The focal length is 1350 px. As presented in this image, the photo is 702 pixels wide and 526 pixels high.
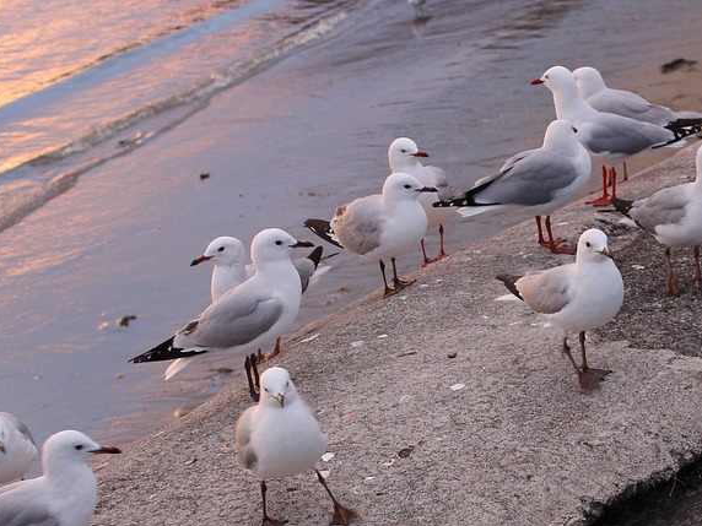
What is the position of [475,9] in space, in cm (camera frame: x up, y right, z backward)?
(288, 143, -1553)

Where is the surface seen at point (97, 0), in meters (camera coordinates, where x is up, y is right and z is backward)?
(3.39, -3.27, -18.09)

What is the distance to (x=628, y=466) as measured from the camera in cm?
483

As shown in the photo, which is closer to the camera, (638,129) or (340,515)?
(340,515)

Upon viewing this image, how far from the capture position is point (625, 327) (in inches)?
234

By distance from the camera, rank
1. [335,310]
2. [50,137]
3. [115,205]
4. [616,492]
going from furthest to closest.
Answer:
1. [50,137]
2. [115,205]
3. [335,310]
4. [616,492]

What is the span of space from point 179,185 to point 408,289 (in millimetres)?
4454

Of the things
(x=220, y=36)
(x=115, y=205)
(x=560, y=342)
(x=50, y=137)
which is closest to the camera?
(x=560, y=342)

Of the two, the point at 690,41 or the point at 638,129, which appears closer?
the point at 638,129

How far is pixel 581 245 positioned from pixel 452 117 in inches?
245

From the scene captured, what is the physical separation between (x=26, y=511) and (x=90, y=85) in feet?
35.5

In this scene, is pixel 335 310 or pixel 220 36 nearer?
pixel 335 310

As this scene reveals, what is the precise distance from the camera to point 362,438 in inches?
214

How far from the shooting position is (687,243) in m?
6.28

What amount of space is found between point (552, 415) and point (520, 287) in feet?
2.58

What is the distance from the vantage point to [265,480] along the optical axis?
199 inches

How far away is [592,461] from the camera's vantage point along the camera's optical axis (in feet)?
15.9

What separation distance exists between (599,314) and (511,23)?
9.47 meters

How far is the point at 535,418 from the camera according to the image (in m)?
5.21

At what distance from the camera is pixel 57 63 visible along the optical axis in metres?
15.9

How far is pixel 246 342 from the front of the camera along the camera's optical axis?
6.43m

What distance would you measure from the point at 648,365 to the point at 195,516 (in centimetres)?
193

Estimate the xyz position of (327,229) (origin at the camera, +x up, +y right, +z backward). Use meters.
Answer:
(0.19, -0.14, -8.02)
